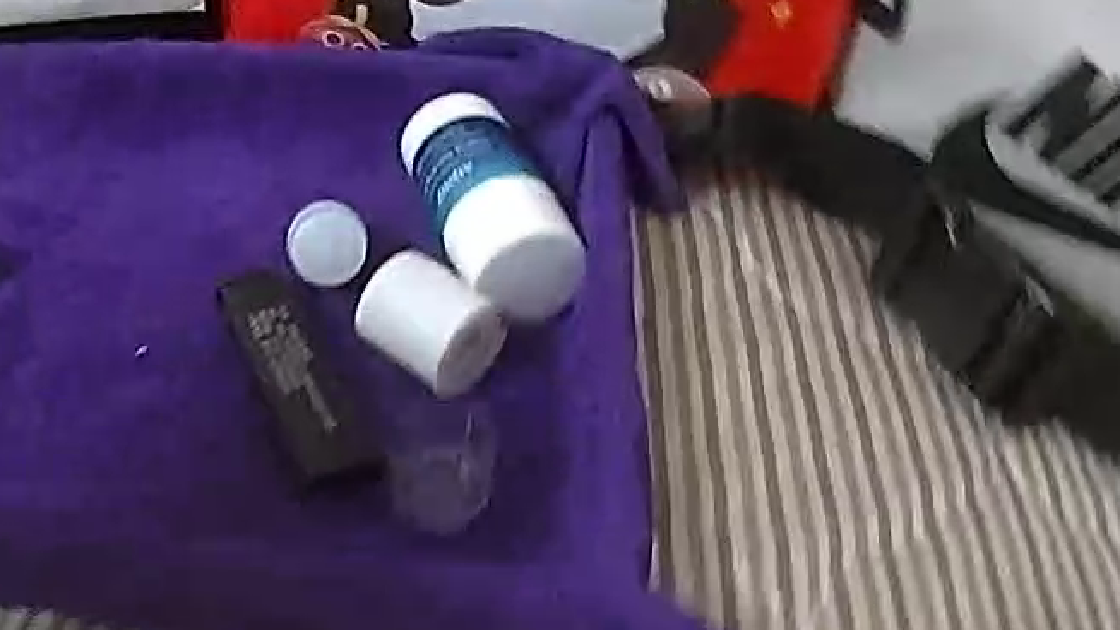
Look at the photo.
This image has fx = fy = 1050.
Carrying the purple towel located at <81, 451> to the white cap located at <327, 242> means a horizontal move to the right in the frame.
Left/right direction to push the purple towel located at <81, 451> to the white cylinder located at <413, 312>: right.
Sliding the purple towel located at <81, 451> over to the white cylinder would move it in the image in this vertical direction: up.
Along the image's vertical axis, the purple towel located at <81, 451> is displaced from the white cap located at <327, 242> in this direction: down.
